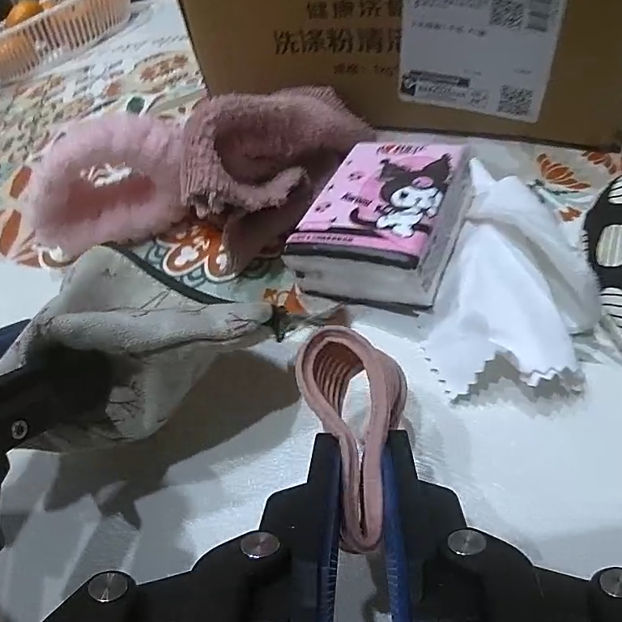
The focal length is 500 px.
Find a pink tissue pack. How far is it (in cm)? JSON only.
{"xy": [380, 230], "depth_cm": 16.6}
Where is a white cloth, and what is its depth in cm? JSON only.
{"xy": [514, 296], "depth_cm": 16.2}
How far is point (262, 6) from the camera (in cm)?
21.3
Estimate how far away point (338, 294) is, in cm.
18.5
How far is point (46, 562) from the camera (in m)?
0.131
